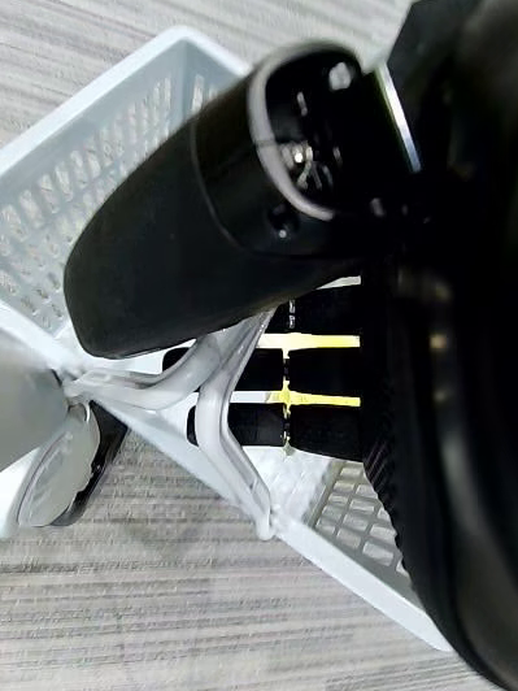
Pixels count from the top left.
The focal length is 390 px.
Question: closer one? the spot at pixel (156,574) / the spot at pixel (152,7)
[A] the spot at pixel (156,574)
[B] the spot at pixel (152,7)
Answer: A

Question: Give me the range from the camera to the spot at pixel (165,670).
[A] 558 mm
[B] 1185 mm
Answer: A

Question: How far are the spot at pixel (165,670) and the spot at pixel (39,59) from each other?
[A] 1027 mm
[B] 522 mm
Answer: A

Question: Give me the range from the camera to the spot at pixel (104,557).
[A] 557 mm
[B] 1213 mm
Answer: A

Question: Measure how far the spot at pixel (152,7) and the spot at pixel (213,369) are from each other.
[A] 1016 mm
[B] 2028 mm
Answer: A

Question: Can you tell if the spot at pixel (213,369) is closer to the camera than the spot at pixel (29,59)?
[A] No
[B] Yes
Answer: B

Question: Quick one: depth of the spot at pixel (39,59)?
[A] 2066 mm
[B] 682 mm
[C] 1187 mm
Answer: B

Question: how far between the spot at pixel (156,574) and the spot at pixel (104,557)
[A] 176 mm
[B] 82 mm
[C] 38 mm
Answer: B

